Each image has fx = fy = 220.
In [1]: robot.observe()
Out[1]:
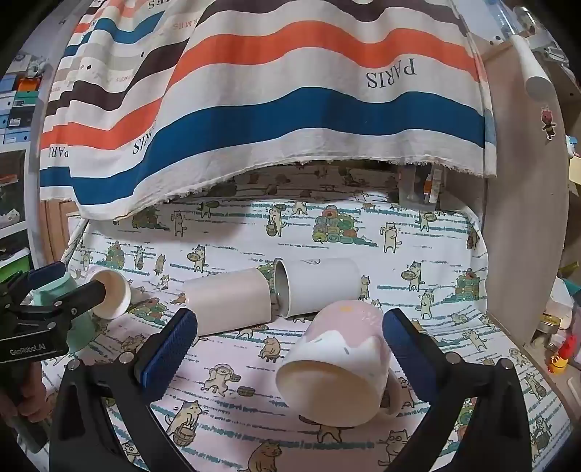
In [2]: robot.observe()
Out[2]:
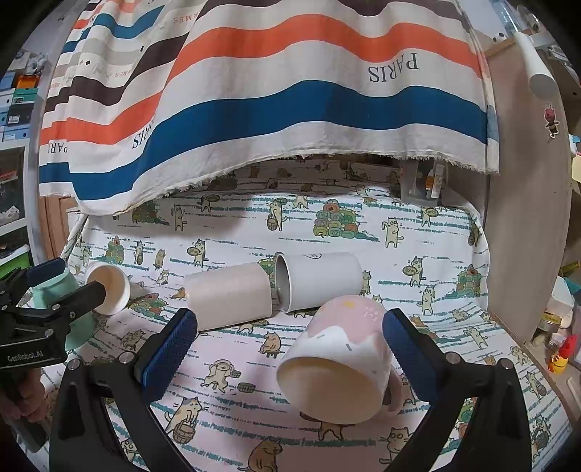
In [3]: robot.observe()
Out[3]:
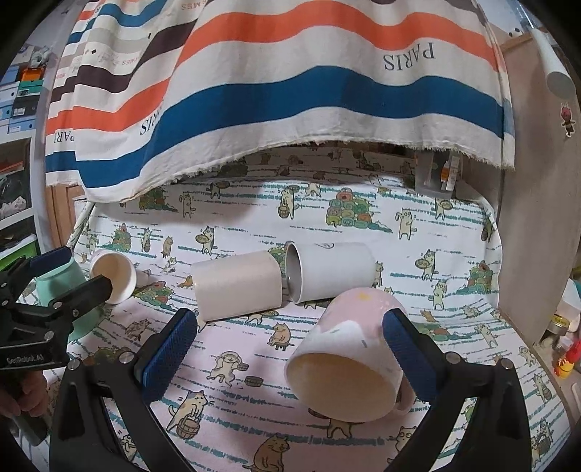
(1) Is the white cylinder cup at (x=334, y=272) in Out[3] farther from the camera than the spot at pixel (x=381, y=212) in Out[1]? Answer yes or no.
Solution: No
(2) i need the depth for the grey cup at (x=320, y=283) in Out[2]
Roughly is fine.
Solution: 28 cm
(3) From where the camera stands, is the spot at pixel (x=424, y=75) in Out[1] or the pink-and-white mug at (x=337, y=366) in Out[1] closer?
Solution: The pink-and-white mug at (x=337, y=366) in Out[1]
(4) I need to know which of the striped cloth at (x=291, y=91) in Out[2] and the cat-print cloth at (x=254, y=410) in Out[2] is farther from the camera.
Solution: The striped cloth
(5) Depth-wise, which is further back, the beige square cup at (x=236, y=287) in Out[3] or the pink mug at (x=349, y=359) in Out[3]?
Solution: The beige square cup
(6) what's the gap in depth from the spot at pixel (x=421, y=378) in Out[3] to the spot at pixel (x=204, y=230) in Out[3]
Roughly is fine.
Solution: 33 cm
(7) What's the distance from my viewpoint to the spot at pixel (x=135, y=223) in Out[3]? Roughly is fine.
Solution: 41 cm
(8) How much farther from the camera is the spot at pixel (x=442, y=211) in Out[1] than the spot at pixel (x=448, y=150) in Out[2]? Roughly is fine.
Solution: 9 cm
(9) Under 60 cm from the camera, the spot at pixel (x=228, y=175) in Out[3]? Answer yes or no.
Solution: Yes
